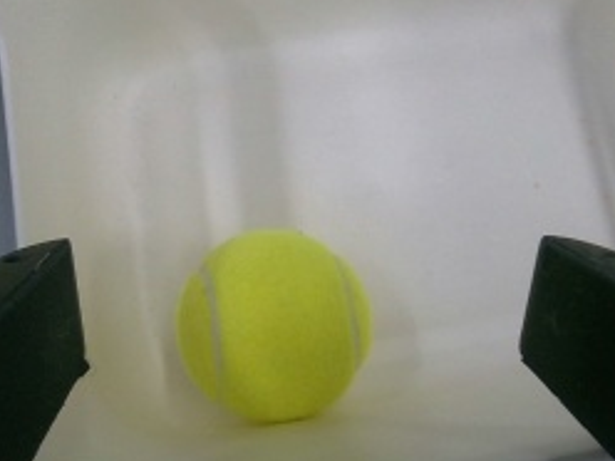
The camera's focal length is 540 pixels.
Verify: width of the tennis ball at pixel x=276, y=323 > 4 inches?
Answer: No.
How far away does the tennis ball at pixel x=276, y=323 sit from the point where this was shot? Tell me briefly.
Answer: The estimated depth of the tennis ball at pixel x=276, y=323 from the camera is 6.7 inches.
